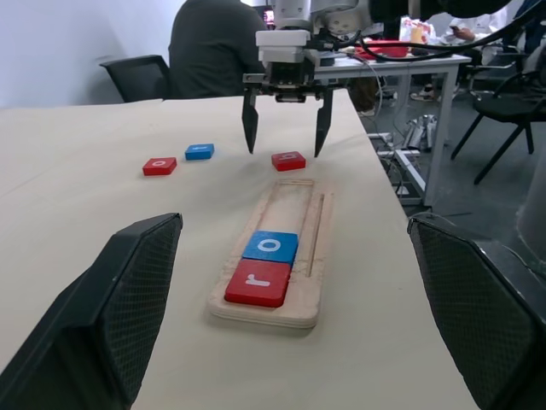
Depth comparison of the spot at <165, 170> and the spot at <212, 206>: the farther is the spot at <165, 170>.
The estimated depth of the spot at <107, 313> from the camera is 5.9cm.
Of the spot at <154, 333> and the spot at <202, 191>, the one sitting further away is the spot at <202, 191>.
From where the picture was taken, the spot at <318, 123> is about 35.6cm away.
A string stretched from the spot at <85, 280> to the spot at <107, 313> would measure 0.9cm.
